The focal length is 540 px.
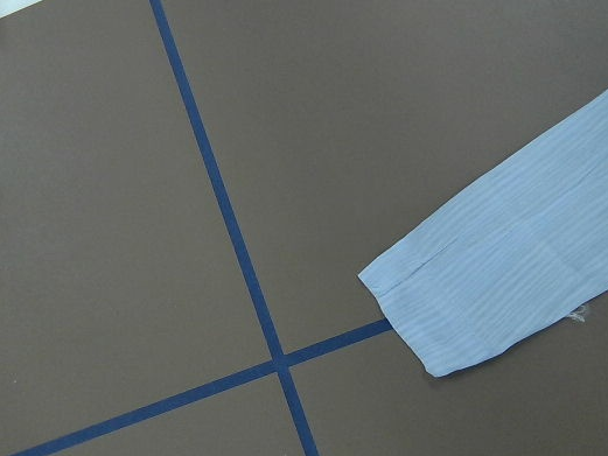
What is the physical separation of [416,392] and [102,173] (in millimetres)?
324

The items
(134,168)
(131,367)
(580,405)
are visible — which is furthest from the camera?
(134,168)

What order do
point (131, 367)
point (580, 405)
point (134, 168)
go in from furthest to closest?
1. point (134, 168)
2. point (131, 367)
3. point (580, 405)

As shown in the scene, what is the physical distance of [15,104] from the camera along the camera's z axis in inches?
19.60

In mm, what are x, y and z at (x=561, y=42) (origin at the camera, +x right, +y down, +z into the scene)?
(216, -155, 463)

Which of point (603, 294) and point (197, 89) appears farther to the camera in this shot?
point (197, 89)

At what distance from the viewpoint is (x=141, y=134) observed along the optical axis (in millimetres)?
481

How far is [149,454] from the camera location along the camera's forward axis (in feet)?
1.416

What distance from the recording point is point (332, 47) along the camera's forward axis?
1.577 feet

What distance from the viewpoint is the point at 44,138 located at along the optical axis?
0.489m

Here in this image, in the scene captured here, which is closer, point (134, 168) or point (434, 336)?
point (434, 336)

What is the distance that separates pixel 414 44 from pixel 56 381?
420mm

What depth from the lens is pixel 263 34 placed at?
0.489 m

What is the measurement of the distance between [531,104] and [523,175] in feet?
0.202

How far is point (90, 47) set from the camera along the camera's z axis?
1.646 ft

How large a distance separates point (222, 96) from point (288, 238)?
0.468 ft

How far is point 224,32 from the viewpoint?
0.492 metres

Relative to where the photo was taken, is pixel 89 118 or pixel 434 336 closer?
pixel 434 336

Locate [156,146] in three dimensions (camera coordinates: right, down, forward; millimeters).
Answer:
(-131, -73, 478)

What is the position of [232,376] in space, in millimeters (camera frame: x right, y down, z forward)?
(-58, 120, 437)

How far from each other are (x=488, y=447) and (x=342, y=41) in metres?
0.352

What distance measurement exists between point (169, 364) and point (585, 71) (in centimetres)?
41.9

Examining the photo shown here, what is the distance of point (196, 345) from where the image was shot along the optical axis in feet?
1.455
